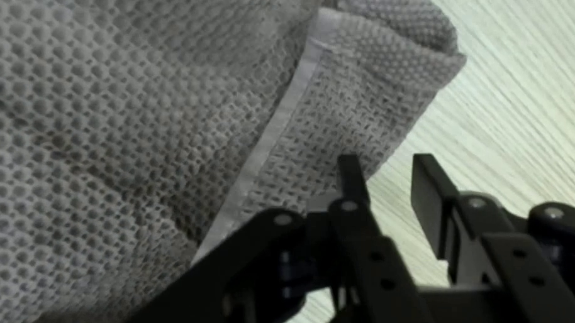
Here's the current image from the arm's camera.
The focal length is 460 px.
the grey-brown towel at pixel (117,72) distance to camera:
164 millimetres.
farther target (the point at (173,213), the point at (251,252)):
The point at (173,213).
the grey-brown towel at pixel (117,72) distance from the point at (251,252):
93 millimetres.
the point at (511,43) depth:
198 millimetres.
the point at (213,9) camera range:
166 millimetres.
